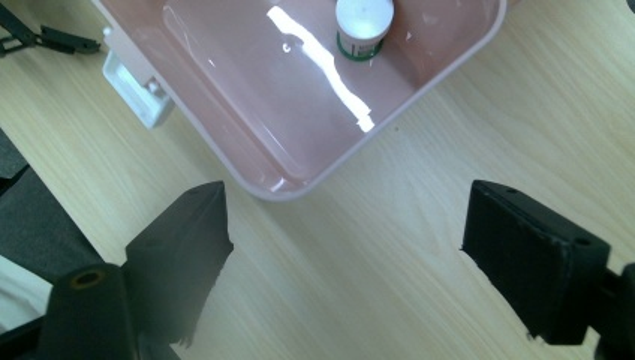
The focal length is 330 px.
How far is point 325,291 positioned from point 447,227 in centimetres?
12.0

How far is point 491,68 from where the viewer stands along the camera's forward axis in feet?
0.902

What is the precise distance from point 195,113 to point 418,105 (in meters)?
0.190

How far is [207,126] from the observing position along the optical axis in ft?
0.543

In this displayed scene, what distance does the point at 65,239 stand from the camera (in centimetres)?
36.1

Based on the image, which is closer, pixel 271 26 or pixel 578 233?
pixel 578 233

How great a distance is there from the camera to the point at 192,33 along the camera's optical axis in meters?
0.286

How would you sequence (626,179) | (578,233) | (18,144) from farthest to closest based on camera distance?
(18,144)
(626,179)
(578,233)

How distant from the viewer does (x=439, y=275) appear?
282mm

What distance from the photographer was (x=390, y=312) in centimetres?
28.5

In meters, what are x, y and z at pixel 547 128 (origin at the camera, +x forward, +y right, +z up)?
(0.274, 0.195, 0.043)

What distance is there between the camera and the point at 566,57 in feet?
0.888

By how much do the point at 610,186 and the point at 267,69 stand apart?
30.8cm

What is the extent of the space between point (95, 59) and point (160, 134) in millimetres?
93

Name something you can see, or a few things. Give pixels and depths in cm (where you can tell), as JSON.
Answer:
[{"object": "latch", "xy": [140, 84]}, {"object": "jar", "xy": [363, 27], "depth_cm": 22.3}]

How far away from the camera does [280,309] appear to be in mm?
290

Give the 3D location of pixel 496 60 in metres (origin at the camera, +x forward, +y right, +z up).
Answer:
(0.275, 0.152, 0.101)
